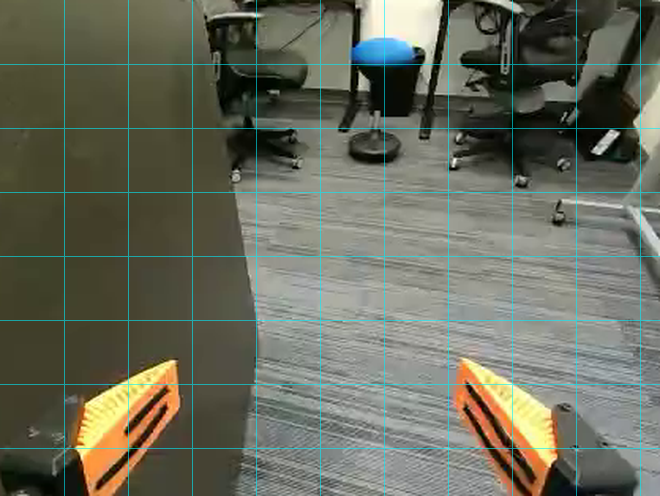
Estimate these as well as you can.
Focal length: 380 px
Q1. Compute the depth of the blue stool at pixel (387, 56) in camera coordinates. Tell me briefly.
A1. Its depth is about 6.6 ft.

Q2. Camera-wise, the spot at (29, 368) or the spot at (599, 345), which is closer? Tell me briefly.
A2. The spot at (29, 368) is closer to the camera.

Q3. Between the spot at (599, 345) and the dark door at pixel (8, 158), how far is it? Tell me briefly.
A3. It comes to 5.1 ft.

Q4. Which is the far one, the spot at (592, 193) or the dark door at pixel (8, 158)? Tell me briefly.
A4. The spot at (592, 193) is the more distant one.

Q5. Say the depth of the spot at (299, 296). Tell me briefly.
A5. 4.7 ft from the camera.

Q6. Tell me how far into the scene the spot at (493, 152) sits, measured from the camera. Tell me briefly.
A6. It's about 8.0 ft away.

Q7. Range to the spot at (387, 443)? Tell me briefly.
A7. I'd estimate 3.3 ft.

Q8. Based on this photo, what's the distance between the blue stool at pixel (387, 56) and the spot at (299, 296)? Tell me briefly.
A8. 4.4 ft or so.

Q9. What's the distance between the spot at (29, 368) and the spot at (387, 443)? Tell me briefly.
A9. Roughly 3.1 ft in a straight line.

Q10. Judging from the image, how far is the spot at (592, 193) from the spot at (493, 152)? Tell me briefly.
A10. 2.0 ft or so.

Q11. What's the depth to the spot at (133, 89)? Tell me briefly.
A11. About 1.4 ft from the camera.

